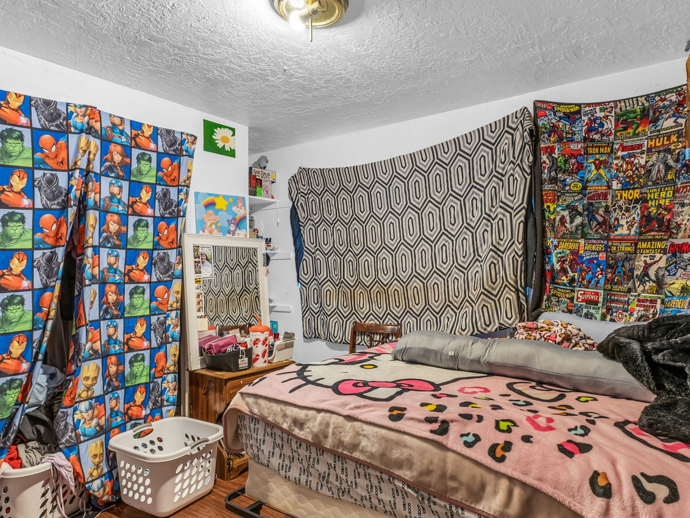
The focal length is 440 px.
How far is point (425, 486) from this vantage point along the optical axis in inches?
46.0

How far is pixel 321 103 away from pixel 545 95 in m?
1.49

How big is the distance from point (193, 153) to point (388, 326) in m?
1.82

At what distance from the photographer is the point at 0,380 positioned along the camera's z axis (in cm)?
217

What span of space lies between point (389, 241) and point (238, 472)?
1.92m

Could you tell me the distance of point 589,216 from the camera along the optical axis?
2634 millimetres

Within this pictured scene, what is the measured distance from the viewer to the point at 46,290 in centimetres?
236

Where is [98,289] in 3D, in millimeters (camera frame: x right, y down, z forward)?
(-1387, 175, 2506)

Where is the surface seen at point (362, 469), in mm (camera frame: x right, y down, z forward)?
(53, 644, 1325)

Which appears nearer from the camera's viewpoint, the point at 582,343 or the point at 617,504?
the point at 617,504

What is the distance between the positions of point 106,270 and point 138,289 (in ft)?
0.74

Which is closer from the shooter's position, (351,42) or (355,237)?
(351,42)

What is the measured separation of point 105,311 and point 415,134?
2.45m

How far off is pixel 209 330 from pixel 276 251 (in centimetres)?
121

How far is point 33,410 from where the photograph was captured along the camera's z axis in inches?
93.7

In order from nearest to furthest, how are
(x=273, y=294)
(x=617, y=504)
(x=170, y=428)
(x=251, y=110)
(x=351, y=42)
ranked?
(x=617, y=504) < (x=351, y=42) < (x=170, y=428) < (x=251, y=110) < (x=273, y=294)

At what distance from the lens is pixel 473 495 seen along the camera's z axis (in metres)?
1.10

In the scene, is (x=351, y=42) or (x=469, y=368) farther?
(x=351, y=42)

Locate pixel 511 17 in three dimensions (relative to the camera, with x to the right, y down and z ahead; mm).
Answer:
(780, -1123, 2093)

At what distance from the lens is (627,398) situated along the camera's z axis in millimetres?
1564

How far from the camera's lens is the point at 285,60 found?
249 centimetres

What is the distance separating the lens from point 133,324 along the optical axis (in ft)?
8.80

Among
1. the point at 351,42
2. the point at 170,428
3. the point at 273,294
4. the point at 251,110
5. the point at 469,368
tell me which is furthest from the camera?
the point at 273,294
